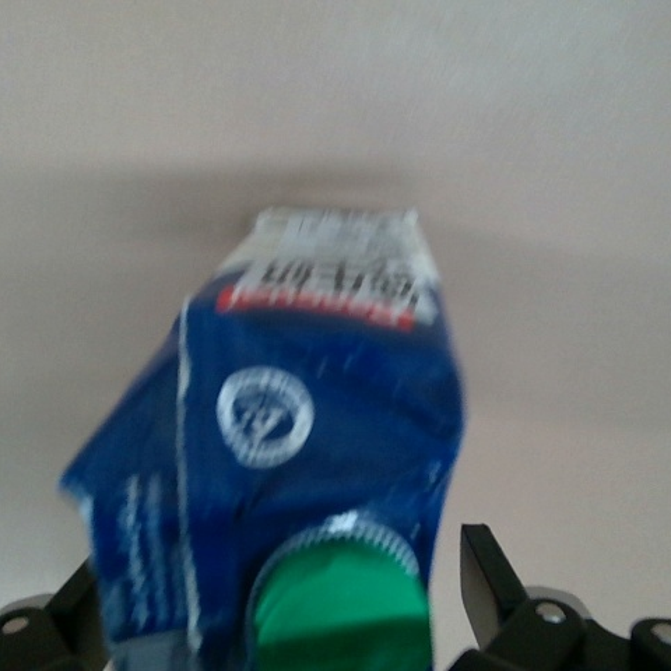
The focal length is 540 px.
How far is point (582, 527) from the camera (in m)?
0.322
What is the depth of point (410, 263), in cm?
17.5
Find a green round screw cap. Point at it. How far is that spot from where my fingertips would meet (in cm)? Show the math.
Where the fingertips would meet: at (301, 534), depth ≈ 16.4 cm
Green round screw cap: at (338, 610), depth ≈ 9.1 cm
Forward = object depth − fingertip depth = 9.1 − 16.4 = -7.3 cm
Right of the fingertips ≈ 1.1 cm
Down from the fingertips ≈ -1.4 cm
Distance = √(forward² + right² + down²) = √((-7.3)² + 1.1² + (-1.4)²) = 7.5 cm
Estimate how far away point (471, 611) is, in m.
0.136
